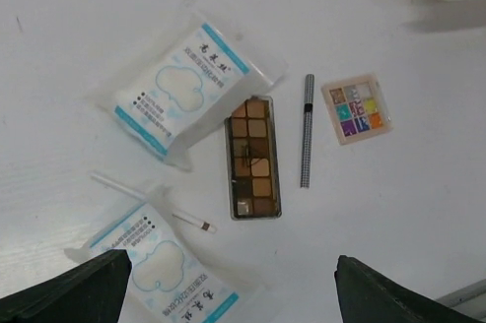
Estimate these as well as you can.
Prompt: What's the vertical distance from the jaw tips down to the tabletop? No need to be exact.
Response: I'd estimate 229 millimetres.

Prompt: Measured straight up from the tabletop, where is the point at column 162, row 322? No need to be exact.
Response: It's 41 millimetres up.

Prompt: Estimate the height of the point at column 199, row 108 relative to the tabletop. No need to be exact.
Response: It's 38 millimetres up.

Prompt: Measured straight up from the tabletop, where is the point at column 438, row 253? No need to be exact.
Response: It's 0 millimetres up.

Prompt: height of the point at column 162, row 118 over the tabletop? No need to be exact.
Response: Its height is 37 millimetres.

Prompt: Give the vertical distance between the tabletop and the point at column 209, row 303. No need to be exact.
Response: It's 43 millimetres up.

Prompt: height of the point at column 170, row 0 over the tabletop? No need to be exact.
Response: It's 0 millimetres up.

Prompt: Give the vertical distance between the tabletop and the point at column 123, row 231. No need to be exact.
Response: Its height is 35 millimetres.

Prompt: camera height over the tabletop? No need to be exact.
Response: The camera is at 375 millimetres.

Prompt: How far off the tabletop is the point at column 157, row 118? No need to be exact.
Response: Its height is 36 millimetres.

